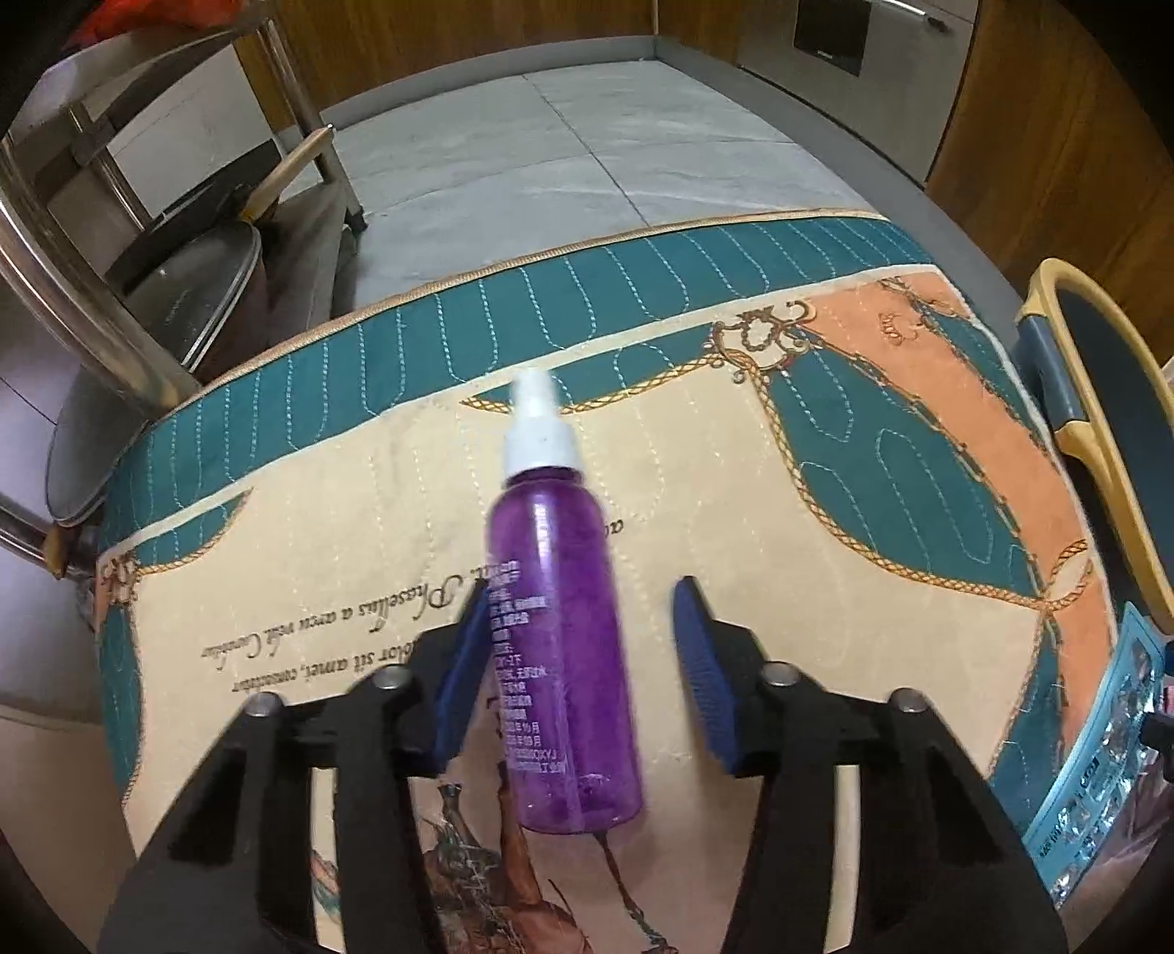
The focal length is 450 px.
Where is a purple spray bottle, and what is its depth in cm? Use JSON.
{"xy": [566, 661], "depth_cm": 9.2}
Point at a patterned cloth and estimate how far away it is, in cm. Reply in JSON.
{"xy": [734, 514], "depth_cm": 13.2}
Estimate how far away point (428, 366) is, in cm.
16.0
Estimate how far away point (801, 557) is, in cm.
12.4
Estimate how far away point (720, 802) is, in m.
0.10
